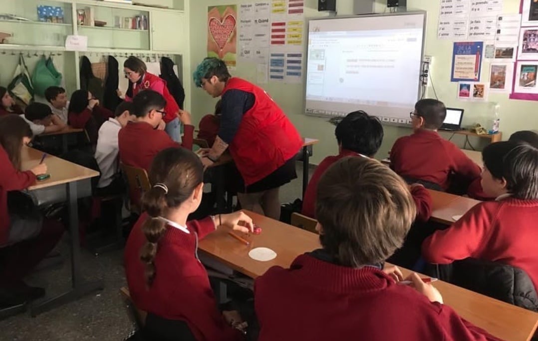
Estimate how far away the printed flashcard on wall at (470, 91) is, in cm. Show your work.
Opposite edges: (457, 90), (487, 91)
Physical span ~ 28.0 cm
Apparent span = sqrt((487 - 457)**2 + (91 - 90)**2) = 30 px
Focal length ~ 480 px
Distance from the camera = focal length * physical span / apparent span = 480 * 28.0 / 30 = 448.0 cm
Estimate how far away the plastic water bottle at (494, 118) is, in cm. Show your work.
Opposite edges: (495, 102), (493, 133)
Physical span ~ 28.4 cm
Apparent span = sqrt((495 - 493)**2 + (133 - 102)**2) = 31 px
Distance from the camera = focal length * physical span / apparent span = 480 * 28.4 / 31 = 439.7 cm
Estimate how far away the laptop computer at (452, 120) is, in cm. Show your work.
Opposite edges: (454, 108), (449, 130)
Physical span ~ 22.1 cm
Apparent span = sqrt((454 - 449)**2 + (130 - 108)**2) = 23 px
Distance from the camera = focal length * physical span / apparent span = 480 * 22.1 / 23 = 461.2 cm
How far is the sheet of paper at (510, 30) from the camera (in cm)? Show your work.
Opposite edges: (508, 14), (508, 43)
Physical span ~ 25.5 cm
Apparent span = 43 - 14 = 29 px
Distance from the camera = focal length * physical span / apparent span = 480 * 25.5 / 29 = 422.1 cm
